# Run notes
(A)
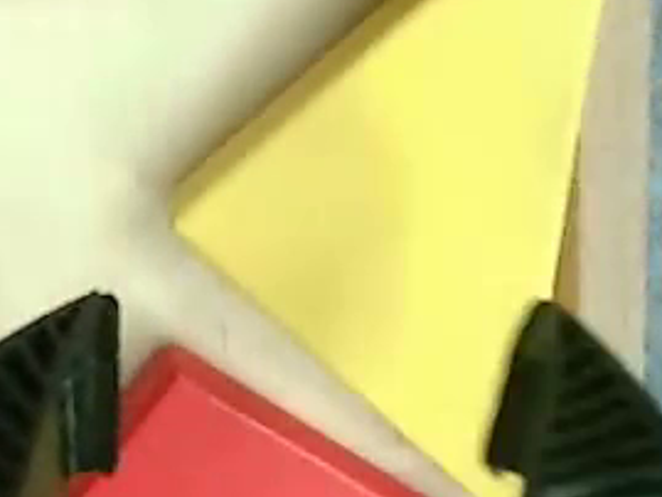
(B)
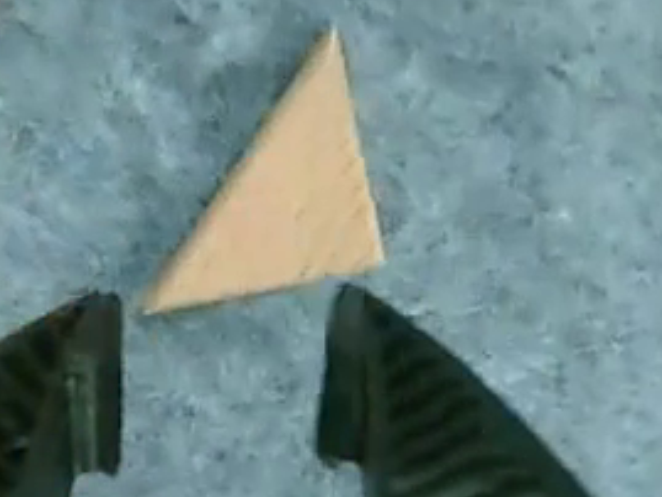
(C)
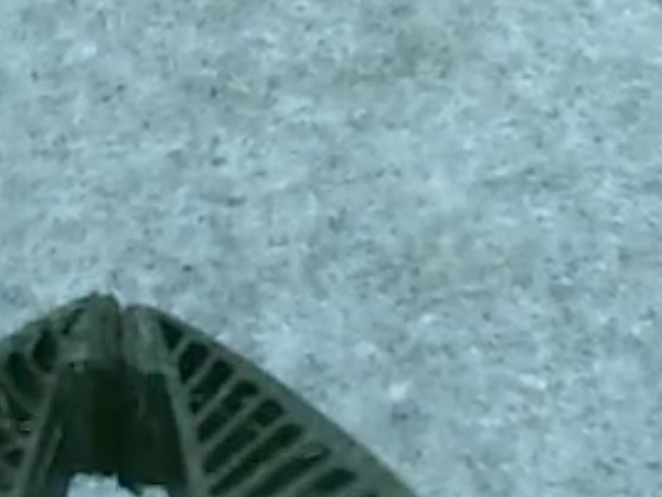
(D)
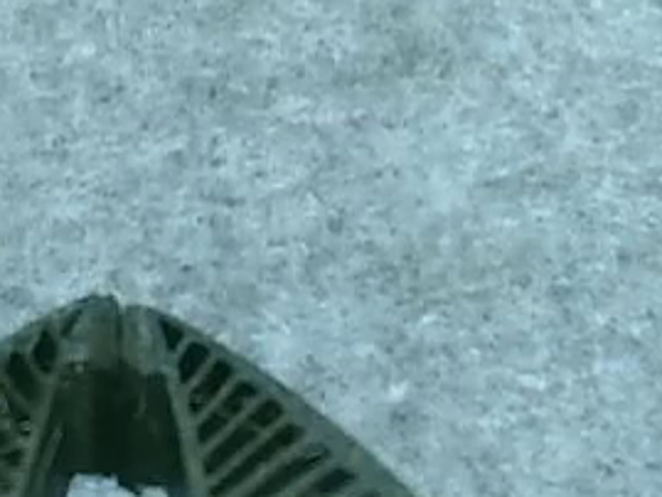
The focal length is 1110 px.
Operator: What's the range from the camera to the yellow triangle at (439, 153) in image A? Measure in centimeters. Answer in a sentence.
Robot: Along the camera's viewing axis, the yellow triangle at (439, 153) in image A is 13.5 cm out.
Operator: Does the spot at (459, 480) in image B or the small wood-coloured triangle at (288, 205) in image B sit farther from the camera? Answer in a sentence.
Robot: Of the two, the spot at (459, 480) in image B and the small wood-coloured triangle at (288, 205) in image B, the farther is the small wood-coloured triangle at (288, 205) in image B.
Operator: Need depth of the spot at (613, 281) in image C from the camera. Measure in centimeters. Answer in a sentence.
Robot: The estimated depth of the spot at (613, 281) in image C from the camera is 17.1 cm.
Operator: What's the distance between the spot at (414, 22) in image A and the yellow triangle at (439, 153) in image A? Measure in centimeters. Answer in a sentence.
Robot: distance from the spot at (414, 22) in image A to the yellow triangle at (439, 153) in image A is roughly 1.7 cm
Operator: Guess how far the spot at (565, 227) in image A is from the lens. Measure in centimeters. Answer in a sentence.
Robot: Seen from the camera, the spot at (565, 227) in image A lies at a depth of 15.2 cm.
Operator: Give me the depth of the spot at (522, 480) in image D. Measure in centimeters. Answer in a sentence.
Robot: The camera sees the spot at (522, 480) in image D at a depth of 16.2 cm.
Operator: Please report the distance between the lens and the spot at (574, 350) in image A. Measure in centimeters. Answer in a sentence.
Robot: The spot at (574, 350) in image A is at a depth of 11.3 cm.
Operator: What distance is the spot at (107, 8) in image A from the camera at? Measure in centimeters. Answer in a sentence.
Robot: The camera's distance to the spot at (107, 8) in image A comes out to 13.0 cm.
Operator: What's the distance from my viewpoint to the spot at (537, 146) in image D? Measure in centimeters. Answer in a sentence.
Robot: Seen from the camera, the spot at (537, 146) in image D lies at a depth of 17.4 cm.
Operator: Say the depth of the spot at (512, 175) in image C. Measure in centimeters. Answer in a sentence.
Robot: From where the picture was taken, the spot at (512, 175) in image C is about 17.3 cm away.
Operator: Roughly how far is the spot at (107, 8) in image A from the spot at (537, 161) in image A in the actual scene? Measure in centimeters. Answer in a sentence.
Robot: The spot at (537, 161) in image A lies at a distance from the spot at (107, 8) in image A of about 5.6 cm.
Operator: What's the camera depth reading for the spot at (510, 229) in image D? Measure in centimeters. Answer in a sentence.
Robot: Seen from the camera, the spot at (510, 229) in image D lies at a depth of 17.0 cm.
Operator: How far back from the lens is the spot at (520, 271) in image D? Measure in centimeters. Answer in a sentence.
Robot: The distance from the camera to the spot at (520, 271) in image D is 16.9 cm.
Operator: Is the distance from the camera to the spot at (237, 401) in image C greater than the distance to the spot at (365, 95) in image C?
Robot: Nope
